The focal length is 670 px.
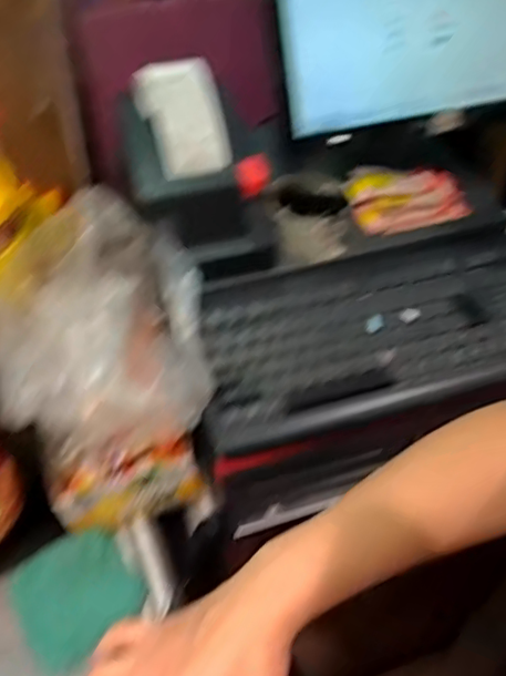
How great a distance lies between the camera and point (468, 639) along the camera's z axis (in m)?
1.256

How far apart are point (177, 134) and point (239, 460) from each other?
30.5 centimetres

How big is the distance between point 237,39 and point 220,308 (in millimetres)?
367

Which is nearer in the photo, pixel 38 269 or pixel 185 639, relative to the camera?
pixel 185 639

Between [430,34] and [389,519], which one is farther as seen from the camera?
[430,34]

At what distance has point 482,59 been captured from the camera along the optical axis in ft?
2.129

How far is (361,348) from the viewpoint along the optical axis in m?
0.626

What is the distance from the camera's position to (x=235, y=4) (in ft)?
2.495

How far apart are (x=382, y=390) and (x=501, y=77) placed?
1.139ft

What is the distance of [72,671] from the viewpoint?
1.815 feet

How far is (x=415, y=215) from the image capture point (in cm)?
72.1

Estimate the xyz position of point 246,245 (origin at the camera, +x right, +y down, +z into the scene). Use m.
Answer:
(-0.006, -0.088, 0.637)

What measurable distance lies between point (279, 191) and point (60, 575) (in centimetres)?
41.5

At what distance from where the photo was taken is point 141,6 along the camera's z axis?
2.727 ft

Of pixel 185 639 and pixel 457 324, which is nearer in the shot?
pixel 185 639

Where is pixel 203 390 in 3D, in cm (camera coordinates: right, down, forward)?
(-4.1, 4.4, 55.1)

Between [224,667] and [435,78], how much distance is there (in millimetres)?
580

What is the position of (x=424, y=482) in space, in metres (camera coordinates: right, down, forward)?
(0.107, 0.090, 0.411)

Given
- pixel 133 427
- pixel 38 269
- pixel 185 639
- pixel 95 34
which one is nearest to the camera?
pixel 185 639

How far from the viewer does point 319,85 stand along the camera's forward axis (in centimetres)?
76.9

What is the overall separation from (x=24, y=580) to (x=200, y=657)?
0.259 meters

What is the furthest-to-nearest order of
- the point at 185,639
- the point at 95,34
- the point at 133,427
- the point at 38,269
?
the point at 95,34 > the point at 38,269 > the point at 133,427 > the point at 185,639

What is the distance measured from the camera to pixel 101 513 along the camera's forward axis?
616 mm
